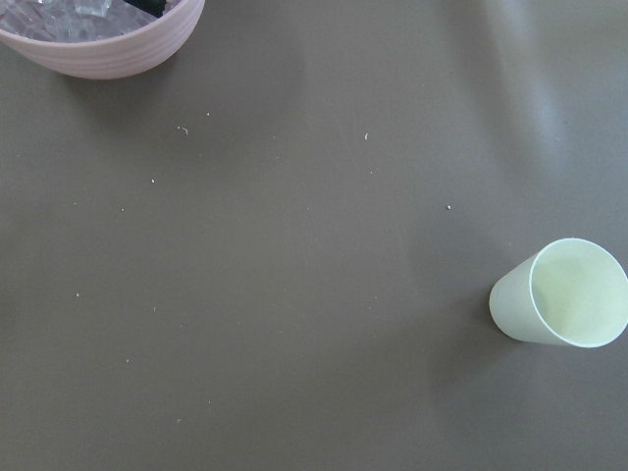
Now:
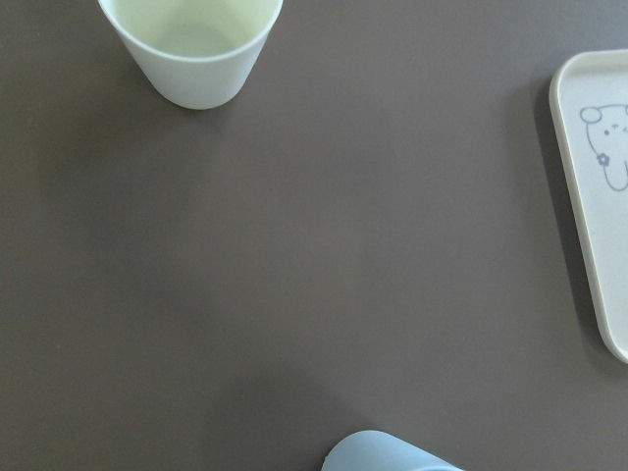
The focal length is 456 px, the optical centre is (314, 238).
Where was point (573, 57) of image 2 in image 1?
out of view
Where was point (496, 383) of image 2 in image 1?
out of view
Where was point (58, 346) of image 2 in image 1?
out of view
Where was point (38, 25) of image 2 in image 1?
[417, 282]
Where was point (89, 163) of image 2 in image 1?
[456, 379]
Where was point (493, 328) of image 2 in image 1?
out of view
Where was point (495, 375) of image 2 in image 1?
out of view
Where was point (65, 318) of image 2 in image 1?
out of view
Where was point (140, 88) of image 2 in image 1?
[483, 324]
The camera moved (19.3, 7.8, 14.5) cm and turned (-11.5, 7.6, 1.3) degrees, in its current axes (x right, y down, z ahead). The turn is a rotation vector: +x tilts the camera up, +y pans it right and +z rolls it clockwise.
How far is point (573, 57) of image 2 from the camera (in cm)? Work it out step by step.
Match in image 1: out of view, so can't triangulate
Depth by eye ≈ 33.9 cm
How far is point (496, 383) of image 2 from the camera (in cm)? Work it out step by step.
Match in image 1: out of view, so can't triangulate
Depth by eye ≈ 29.6 cm
